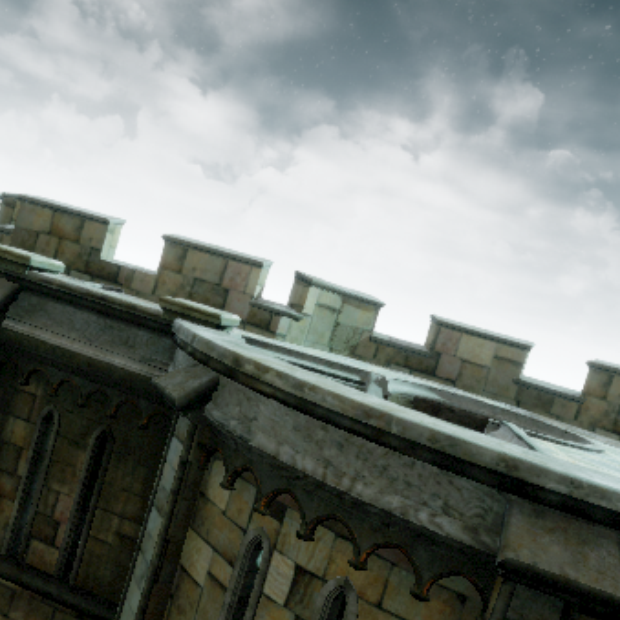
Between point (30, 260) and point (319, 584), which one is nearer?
point (319, 584)

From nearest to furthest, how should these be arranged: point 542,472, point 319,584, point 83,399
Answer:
point 542,472
point 319,584
point 83,399

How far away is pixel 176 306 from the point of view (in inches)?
325

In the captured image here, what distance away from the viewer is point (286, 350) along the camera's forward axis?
9.43 meters

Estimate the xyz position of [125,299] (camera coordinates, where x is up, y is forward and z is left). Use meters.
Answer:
(0.14, 8.66, 2.80)

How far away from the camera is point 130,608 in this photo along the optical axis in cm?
675

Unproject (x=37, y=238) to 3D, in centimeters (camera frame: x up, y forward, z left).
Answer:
(159, 1301, 621)

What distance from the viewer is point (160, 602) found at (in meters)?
6.62

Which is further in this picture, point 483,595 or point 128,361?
point 128,361

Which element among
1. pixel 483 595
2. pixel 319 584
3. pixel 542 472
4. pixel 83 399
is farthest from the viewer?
pixel 83 399

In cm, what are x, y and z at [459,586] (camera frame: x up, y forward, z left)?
(-238, 501, -128)

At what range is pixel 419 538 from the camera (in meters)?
5.05

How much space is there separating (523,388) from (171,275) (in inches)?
327

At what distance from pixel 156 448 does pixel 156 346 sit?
5.06 ft

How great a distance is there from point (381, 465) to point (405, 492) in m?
0.30

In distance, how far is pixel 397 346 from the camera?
13.8 m

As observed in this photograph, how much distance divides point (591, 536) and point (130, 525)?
651cm

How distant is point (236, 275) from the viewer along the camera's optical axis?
40.0 feet

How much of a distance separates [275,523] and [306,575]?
575 mm

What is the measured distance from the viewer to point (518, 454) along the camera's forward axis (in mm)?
4767

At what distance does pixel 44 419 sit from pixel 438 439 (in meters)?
6.69

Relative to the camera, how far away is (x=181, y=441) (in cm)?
669

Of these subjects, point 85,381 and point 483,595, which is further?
point 85,381
